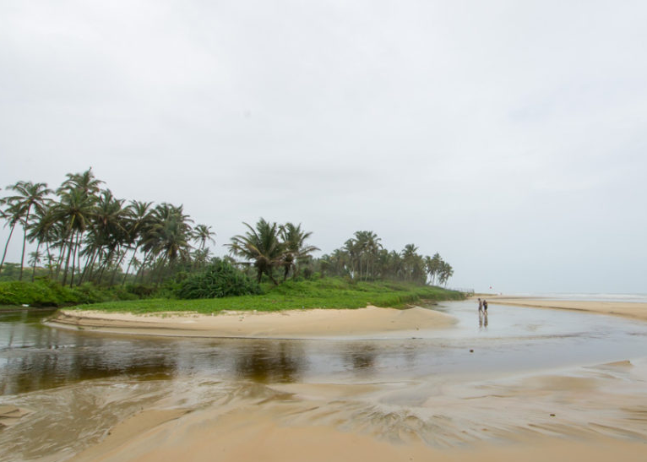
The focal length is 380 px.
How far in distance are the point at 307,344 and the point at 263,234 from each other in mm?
21075

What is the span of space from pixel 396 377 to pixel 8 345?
1453 cm

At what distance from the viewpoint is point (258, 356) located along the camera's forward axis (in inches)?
507

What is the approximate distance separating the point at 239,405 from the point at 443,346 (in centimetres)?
1022

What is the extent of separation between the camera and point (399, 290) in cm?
6360

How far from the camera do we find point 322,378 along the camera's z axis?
943 cm

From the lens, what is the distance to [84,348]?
15.1 m

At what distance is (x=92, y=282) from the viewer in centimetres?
5613

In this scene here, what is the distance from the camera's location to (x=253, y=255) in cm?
3577

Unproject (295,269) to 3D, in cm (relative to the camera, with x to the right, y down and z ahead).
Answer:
(-259, 394, 3982)

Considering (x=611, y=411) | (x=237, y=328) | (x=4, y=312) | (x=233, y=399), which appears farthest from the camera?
(x=4, y=312)

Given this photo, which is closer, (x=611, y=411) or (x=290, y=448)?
(x=290, y=448)

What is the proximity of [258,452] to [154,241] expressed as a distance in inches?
1957

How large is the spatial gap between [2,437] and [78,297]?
41.6 m

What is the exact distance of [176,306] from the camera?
24.5 meters

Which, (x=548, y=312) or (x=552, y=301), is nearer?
(x=548, y=312)

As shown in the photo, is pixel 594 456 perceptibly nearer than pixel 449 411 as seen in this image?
Yes

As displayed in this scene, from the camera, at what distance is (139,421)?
5.98 meters

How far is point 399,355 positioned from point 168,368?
695 cm

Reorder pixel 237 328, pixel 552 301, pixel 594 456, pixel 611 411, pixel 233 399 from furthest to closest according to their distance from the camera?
pixel 552 301 > pixel 237 328 > pixel 233 399 > pixel 611 411 > pixel 594 456

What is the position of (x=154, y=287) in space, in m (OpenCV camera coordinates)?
(-19.73, 6.74, 49.08)

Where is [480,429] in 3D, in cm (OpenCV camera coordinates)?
(211, 265, 503)

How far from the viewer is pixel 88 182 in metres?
48.9
